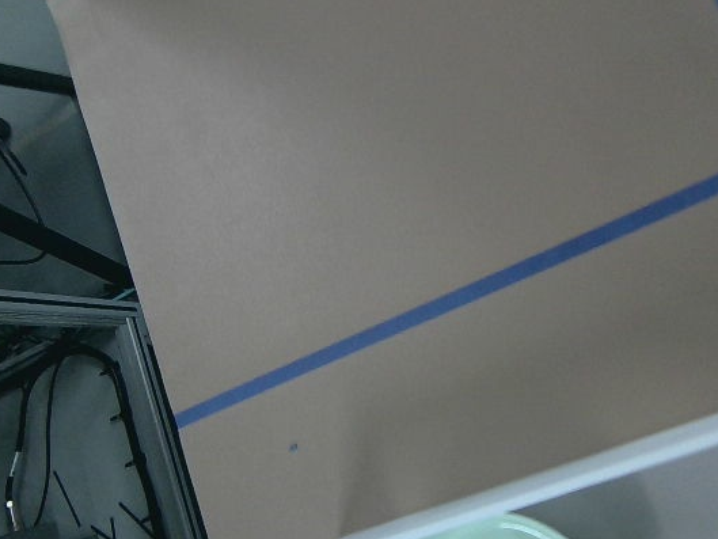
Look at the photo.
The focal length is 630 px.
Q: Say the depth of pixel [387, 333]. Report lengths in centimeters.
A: About 37.7 centimetres
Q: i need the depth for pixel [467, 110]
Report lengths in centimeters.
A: About 37.3 centimetres
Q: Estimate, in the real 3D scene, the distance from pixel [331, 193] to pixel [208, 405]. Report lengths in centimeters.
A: About 16.1 centimetres
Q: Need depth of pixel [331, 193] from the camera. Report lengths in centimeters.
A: About 40.1 centimetres
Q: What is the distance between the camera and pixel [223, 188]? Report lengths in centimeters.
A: About 43.2 centimetres
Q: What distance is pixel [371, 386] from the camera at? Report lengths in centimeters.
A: About 37.6 centimetres
